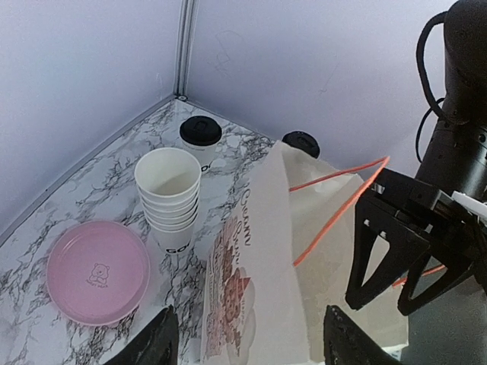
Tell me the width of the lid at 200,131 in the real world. 8.7 cm
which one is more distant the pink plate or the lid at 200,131 The lid
